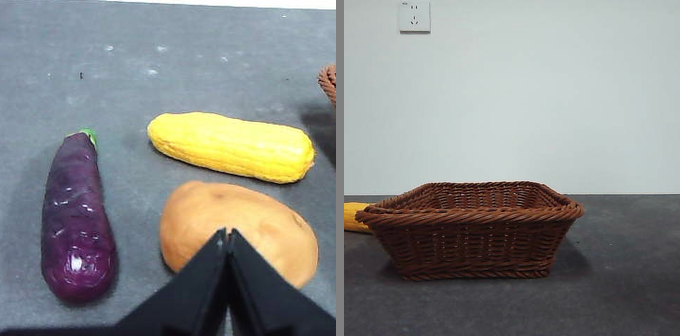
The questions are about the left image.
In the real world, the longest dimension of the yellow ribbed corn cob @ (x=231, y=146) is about 0.137 m.
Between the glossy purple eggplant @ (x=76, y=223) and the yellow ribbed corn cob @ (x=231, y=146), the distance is 0.132 m.
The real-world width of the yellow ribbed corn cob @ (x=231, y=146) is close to 0.044 m.
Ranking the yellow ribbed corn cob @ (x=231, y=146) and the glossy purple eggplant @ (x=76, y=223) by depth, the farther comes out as the yellow ribbed corn cob.
